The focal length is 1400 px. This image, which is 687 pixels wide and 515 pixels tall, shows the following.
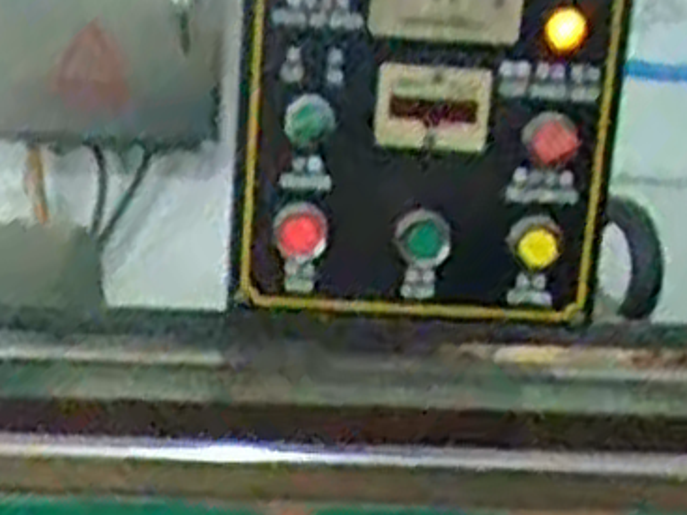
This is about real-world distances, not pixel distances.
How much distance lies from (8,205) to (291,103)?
1.54m

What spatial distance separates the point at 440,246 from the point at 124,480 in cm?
27.9

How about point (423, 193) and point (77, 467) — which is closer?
point (423, 193)

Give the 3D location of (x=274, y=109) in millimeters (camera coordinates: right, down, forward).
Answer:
(-35, -74, 703)

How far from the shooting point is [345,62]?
0.70 m

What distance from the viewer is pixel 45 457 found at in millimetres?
859

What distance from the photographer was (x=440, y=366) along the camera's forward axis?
0.91m

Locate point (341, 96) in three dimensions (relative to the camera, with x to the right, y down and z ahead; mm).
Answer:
(-1, -81, 708)

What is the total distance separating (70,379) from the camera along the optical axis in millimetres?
961

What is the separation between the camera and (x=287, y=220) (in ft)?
2.39

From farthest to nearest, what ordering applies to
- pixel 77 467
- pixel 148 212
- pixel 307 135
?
pixel 148 212 → pixel 77 467 → pixel 307 135

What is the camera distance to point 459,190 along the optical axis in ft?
2.37

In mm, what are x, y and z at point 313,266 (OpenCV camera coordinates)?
(-16, 5, 727)

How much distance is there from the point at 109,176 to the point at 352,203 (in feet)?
5.20

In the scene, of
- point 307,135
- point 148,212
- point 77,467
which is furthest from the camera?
point 148,212

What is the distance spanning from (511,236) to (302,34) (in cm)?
15.3

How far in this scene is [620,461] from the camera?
89.7 centimetres

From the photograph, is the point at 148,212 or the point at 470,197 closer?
the point at 470,197

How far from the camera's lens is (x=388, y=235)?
0.72 meters

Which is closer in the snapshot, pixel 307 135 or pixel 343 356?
pixel 307 135

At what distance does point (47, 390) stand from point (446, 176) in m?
0.38

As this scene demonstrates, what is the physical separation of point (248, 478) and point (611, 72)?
353 millimetres

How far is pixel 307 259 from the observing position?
2.389 ft
